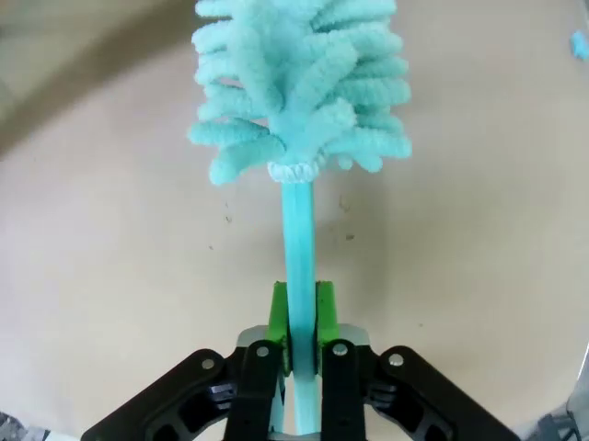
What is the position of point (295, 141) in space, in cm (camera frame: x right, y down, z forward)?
(0.0, -2.6, 9.8)

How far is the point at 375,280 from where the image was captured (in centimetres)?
22.4

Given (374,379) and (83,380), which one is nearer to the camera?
(374,379)

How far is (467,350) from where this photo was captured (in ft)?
0.768

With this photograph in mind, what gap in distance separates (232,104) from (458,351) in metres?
0.246

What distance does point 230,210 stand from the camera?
8.70 inches

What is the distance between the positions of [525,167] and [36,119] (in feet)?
1.263

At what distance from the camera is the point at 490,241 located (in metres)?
0.203

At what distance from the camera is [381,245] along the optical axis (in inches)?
8.45

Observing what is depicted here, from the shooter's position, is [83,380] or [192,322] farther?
[83,380]

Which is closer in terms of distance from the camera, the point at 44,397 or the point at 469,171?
the point at 469,171

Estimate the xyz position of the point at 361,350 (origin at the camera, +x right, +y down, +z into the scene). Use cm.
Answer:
(2.2, 4.2, 10.7)

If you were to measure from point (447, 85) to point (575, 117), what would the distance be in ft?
0.337

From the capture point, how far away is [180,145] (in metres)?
0.210

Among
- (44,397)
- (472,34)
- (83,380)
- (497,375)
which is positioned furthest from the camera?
(44,397)

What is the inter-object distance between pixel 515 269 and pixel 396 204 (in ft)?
0.353

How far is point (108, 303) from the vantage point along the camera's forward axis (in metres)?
0.269

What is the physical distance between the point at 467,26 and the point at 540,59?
2.21 inches

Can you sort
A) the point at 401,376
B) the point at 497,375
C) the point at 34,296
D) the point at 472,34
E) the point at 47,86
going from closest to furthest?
the point at 401,376, the point at 472,34, the point at 47,86, the point at 497,375, the point at 34,296

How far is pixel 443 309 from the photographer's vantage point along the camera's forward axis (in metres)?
0.224

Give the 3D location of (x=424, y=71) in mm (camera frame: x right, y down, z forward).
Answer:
(77, -93, 173)

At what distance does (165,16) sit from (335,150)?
17.3 cm

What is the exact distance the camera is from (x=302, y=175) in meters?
0.101
